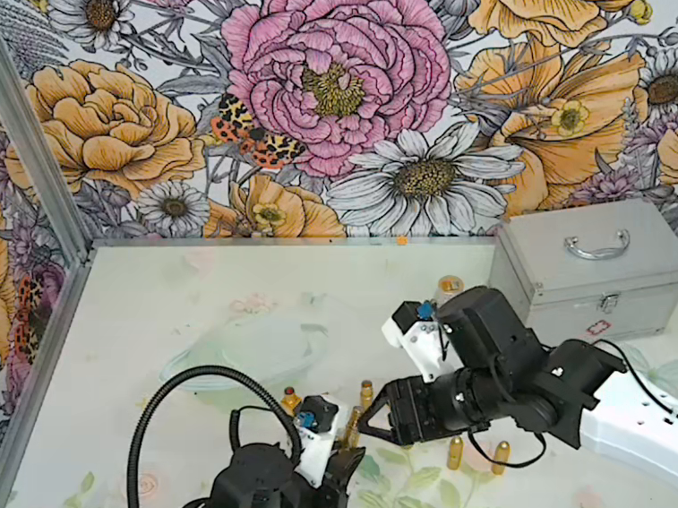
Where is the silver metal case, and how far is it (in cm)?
(627, 263), 100.4 cm
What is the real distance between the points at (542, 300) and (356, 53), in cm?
44.9
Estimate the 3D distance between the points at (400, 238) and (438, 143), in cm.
22.4
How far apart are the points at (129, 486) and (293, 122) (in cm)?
64.3
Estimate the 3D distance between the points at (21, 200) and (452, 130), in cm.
70.2
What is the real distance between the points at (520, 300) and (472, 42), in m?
0.382
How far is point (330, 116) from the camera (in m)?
1.077
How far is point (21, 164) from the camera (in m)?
1.089
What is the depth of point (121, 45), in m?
0.982
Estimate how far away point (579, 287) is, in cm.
99.6
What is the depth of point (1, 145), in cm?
103.4
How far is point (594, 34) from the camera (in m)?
0.980
